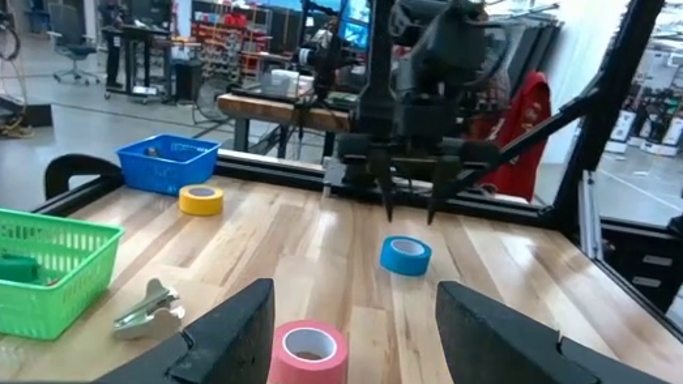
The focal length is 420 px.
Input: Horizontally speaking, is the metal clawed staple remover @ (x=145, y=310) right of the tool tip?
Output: no
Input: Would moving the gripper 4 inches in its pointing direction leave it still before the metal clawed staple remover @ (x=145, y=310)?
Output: yes
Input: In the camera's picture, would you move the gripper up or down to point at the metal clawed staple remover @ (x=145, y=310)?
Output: down
